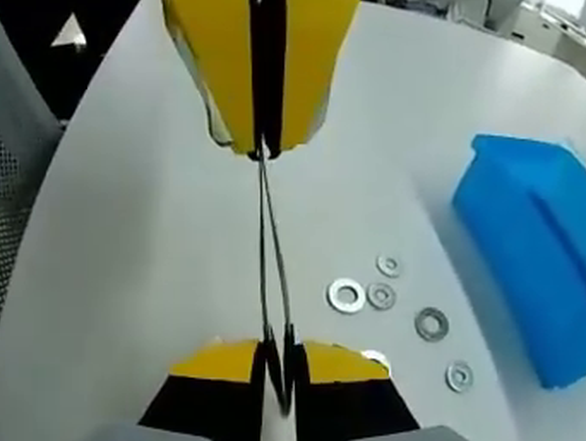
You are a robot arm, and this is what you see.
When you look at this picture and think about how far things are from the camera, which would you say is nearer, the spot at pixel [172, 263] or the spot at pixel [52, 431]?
In the depth comparison of the spot at pixel [172, 263] and the spot at pixel [52, 431], the closer one is the spot at pixel [52, 431].
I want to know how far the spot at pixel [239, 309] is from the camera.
The depth of the spot at pixel [239, 309] is 0.163 meters.
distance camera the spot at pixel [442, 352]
The spot at pixel [442, 352] sits 0.164 meters from the camera.
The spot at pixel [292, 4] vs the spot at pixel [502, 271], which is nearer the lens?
Measured from the camera, the closer of the spot at pixel [292, 4] and the spot at pixel [502, 271] is the spot at pixel [292, 4].
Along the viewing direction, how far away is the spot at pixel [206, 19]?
The image puts the spot at pixel [206, 19] at a depth of 0.067 meters.
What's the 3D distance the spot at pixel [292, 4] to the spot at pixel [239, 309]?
The spot at pixel [292, 4] and the spot at pixel [239, 309] are 0.130 meters apart.
